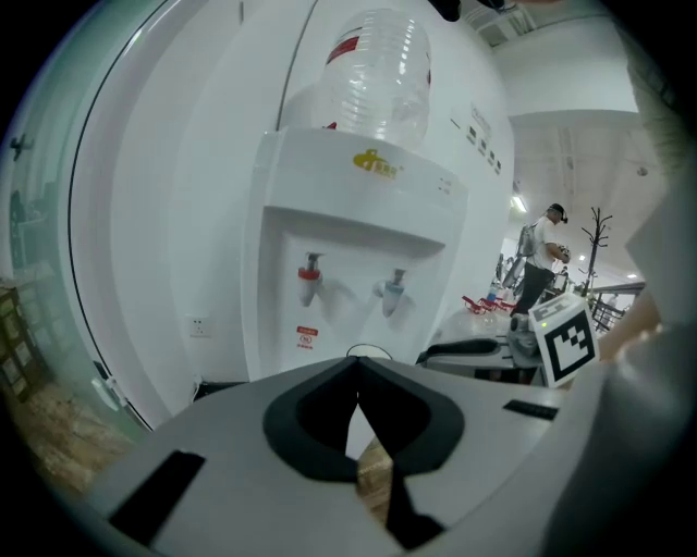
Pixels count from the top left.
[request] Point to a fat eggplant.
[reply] Not in frame.
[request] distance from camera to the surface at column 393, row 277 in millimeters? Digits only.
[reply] 205
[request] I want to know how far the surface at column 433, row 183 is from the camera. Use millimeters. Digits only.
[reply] 183
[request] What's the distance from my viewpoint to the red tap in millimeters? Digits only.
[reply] 188
